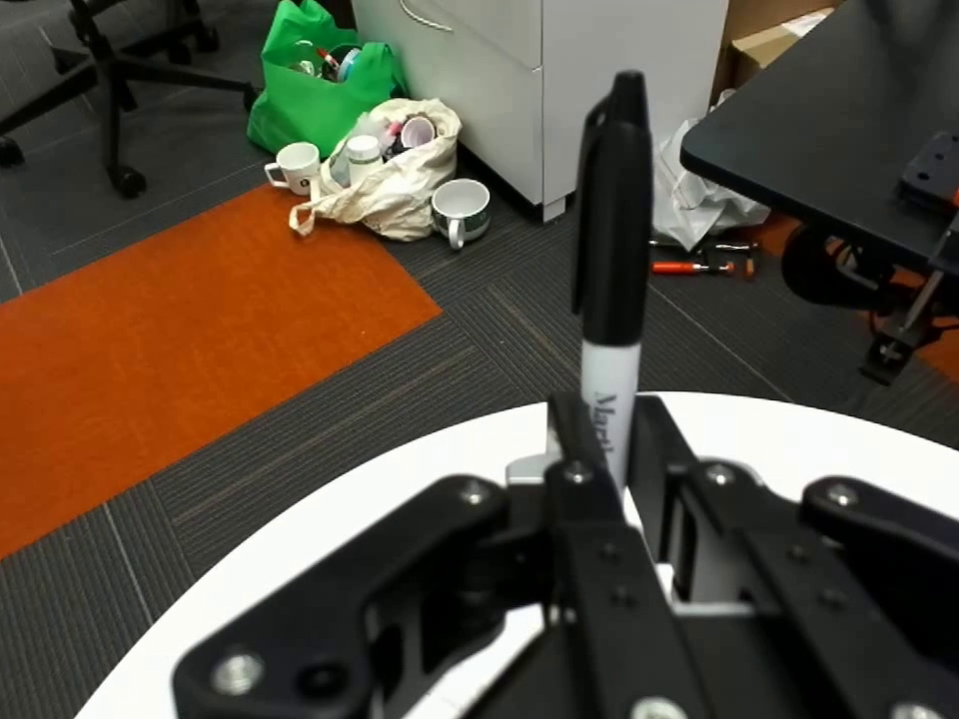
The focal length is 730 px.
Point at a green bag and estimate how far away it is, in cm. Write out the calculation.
Location: (307, 108)
Edges: (264, 70), (394, 95)
Size in pixels = sqrt((394 - 264)**2 + (95 - 70)**2) = 132 px
Physical size ~ 27.8 cm
Distance from the camera = focal length * physical size / size in pixels = 730 * 27.8 / 132 = 153.7 cm
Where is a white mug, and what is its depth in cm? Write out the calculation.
Location: (298, 156)
Edges: (285, 187), (301, 142)
Size in pixels = sqrt((301 - 285)**2 + (187 - 142)**2) = 48 px
Physical size ~ 10.2 cm
Distance from the camera = focal length * physical size / size in pixels = 730 * 10.2 / 48 = 155.1 cm
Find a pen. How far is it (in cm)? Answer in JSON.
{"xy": [612, 188], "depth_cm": 15.3}
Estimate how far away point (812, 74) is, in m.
0.570
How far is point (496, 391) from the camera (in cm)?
126.8
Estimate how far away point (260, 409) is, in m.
1.285
